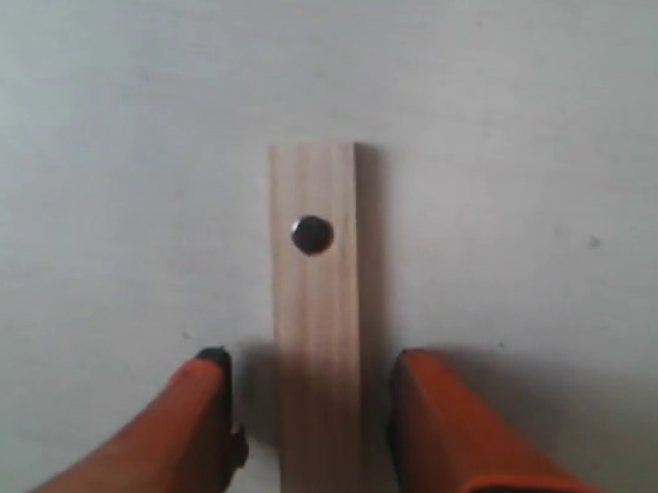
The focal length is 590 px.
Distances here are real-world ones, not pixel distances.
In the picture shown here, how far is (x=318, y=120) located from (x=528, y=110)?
41 millimetres

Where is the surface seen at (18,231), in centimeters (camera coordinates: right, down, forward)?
(-6.7, -0.3, 12.8)

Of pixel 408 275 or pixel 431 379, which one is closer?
pixel 431 379

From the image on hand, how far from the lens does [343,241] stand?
115mm

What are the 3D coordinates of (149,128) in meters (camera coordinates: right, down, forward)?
(-0.037, -0.025, 0.122)

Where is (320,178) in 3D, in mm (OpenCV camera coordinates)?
(-2, -13, 116)

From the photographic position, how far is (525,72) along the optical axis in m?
0.115

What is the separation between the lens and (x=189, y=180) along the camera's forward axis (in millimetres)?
124

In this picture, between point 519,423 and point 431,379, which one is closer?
point 431,379

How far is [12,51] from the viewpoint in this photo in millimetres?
122

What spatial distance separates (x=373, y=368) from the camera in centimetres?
12.7

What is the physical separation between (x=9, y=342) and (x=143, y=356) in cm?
3.1

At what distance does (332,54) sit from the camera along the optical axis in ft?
0.385

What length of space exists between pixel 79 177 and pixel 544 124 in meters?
0.096

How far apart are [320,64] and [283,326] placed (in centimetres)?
5.3

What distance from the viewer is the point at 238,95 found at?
12.0 cm

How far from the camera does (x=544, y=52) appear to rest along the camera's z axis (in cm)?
11.4

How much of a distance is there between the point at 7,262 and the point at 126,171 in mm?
34

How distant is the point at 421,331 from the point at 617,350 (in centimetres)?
3.9

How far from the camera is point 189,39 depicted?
0.119 meters
